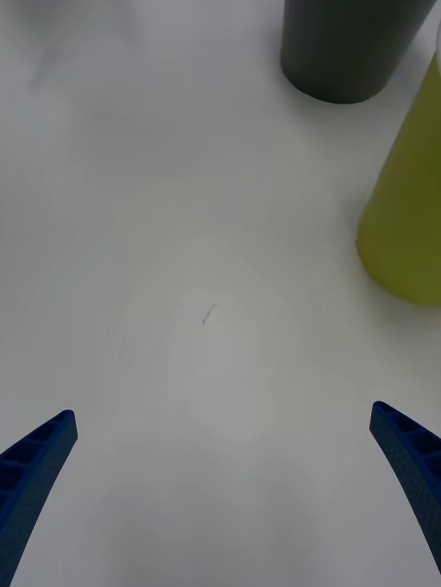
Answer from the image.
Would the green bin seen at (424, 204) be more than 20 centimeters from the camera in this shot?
yes
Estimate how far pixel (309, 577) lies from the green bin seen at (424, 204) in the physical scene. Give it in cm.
33.2 centimeters
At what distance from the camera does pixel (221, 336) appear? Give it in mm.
406 millimeters
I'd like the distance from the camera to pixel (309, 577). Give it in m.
0.333 meters
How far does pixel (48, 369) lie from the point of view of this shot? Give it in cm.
37.9 centimeters
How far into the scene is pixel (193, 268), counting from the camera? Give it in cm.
43.0 centimeters
